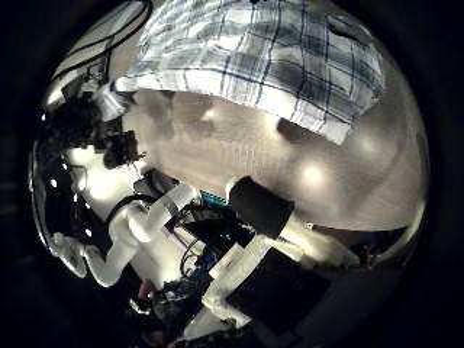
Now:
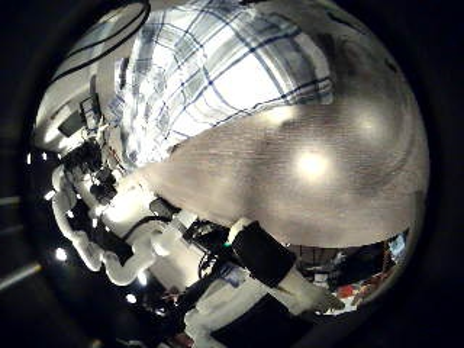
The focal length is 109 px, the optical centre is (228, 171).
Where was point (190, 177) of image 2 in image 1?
[229, 112]
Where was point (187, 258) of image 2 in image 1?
[164, 248]
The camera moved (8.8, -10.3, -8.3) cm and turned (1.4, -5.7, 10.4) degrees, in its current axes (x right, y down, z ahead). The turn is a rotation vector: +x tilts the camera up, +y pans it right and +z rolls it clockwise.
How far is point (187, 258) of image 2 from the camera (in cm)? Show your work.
In image 1: (164, 248)
Lens distortion: too large to triangulate
Depth by eye ≈ 343.5 cm
